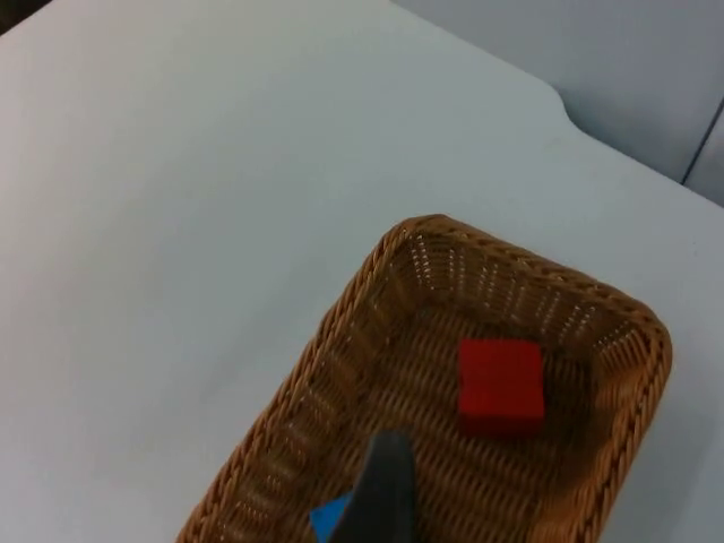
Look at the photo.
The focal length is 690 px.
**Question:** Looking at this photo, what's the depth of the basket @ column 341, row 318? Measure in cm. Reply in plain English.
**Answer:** The camera is separated from the basket @ column 341, row 318 by 43.9 centimetres.

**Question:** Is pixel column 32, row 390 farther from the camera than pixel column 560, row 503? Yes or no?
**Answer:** Yes.

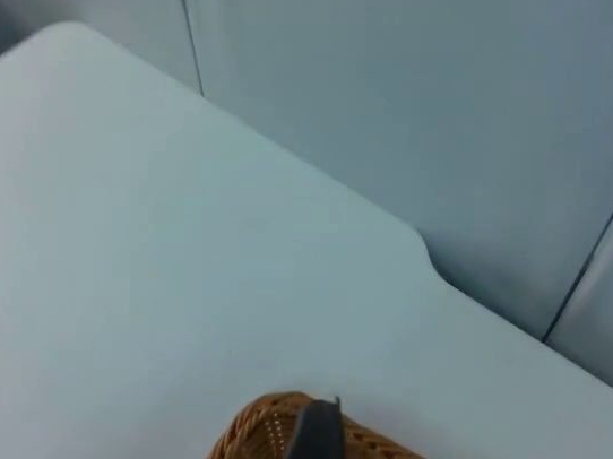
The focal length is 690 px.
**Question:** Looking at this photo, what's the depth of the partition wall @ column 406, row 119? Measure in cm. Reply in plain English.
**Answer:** The camera is separated from the partition wall @ column 406, row 119 by 52.0 centimetres.

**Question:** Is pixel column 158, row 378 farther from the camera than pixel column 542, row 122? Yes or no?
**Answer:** Yes.

